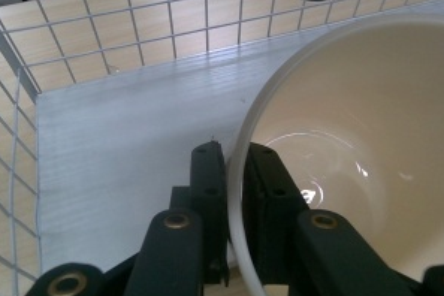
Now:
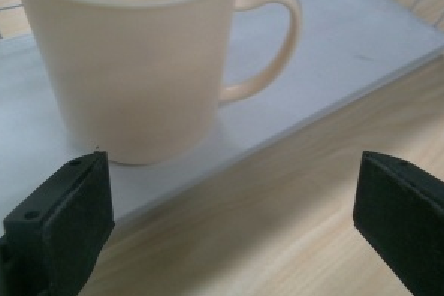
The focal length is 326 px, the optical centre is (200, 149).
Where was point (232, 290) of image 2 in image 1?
out of view
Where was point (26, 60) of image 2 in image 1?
[162, 88]
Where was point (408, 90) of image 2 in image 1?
out of view
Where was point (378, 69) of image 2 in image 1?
out of view
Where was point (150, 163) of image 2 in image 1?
hidden
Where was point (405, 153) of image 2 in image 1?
out of view
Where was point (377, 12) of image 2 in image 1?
out of view
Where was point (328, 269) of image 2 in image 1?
out of view
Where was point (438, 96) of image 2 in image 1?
out of view
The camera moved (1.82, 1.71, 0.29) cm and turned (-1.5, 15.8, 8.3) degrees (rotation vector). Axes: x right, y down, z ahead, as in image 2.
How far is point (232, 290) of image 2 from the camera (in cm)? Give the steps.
In image 1: out of view, so can't triangulate
Depth ~ 15.3 cm
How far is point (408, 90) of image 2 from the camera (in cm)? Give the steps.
In image 1: out of view, so can't triangulate
Depth ~ 25.2 cm
